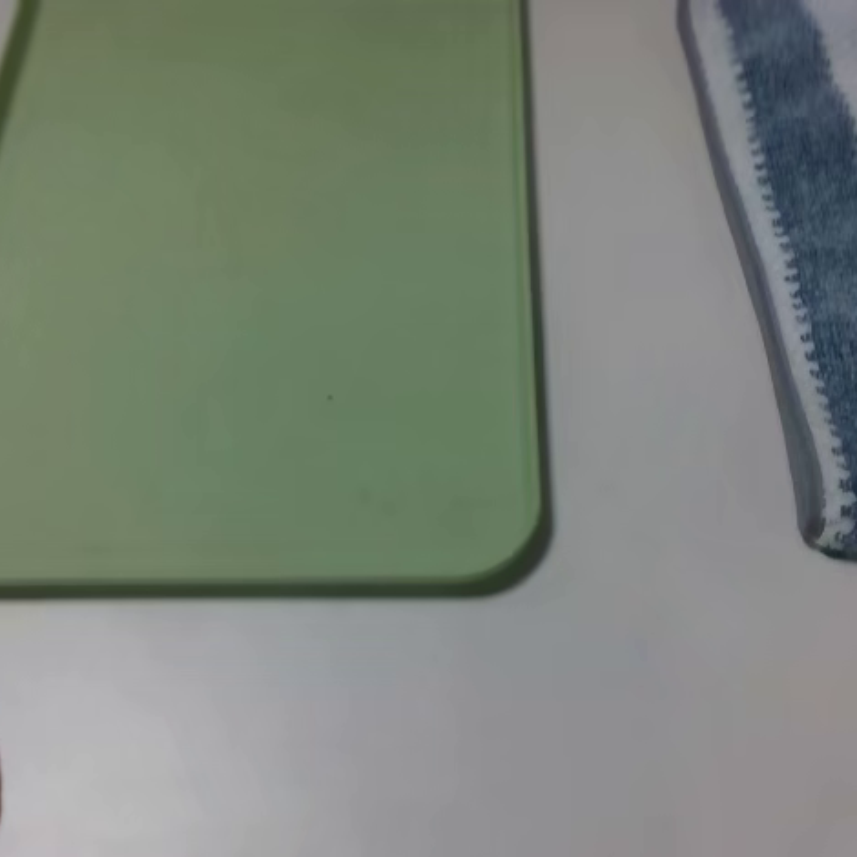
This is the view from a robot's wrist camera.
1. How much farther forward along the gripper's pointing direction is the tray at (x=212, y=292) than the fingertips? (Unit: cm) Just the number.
36.5
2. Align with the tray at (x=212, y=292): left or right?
left
